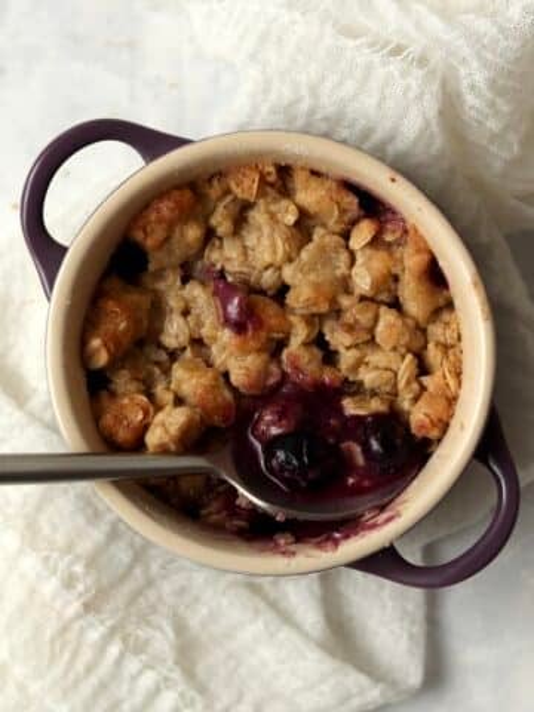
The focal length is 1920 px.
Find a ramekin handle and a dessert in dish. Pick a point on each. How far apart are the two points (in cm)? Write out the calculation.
Ramekin handle: at (55, 160), depth ≈ 42.9 cm
Dessert in dish: at (275, 340), depth ≈ 43.6 cm
Gap in the image plane ≈ 6.3 cm
Depth gap = 43.6 − 42.9 = 0.7 cm
Total distance = √(gap in the image plane² + depth gap²) = √(6.3² + 0.7²) = 6.3 cm
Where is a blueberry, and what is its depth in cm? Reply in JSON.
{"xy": [301, 460], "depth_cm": 42.1}
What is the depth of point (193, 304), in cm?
43.8
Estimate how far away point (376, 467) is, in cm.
42.8
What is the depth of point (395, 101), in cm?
45.0
